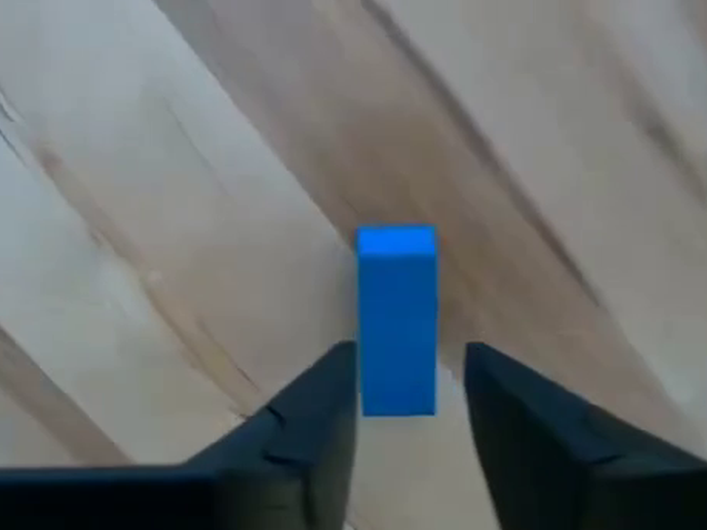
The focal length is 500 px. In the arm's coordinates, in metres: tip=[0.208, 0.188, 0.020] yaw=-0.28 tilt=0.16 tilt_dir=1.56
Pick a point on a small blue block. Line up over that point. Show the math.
Small blue block: pixel (395, 313)
Going straight down, the gripper lands at: (419, 361)
Gap right in the picture ~ -0.005 m
Gap up in the picture ~ 0.011 m
Picture right, in the arm's axes = (cos(yaw), sin(yaw)) = (cos(-0.28), sin(-0.28)) = (0.961, -0.276)
Picture up, in the arm's axes = (-sin(yaw), cos(yaw)) = (0.276, 0.961)
Move = gap right * picture right + gap up * picture up = -0.005 * (0.961, -0.276) + 0.011 * (0.276, 0.961) = (-0.002, 0.012) m
Goal = tip + move = (0.208, 0.188) + (-0.002, 0.012) = (0.206, 0.200) m
Length of the move = sqrt((-0.002)**2 + 0.012**2) = 0.012 m
Lined up before moving (within 0.02 m)? 0.012 < 0.02, so yes
